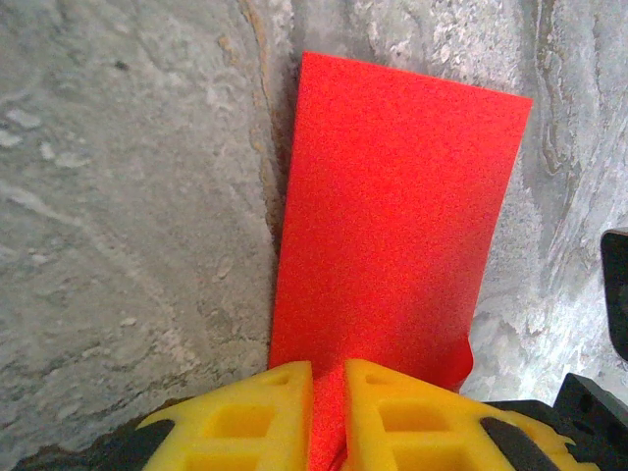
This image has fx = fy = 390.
Q1. Determine the displacement, expressed in the gripper frame, that brings the fingertips to the long creased red strip near (392, 196).
A1. right by 16 mm; up by 40 mm; forward by 19 mm

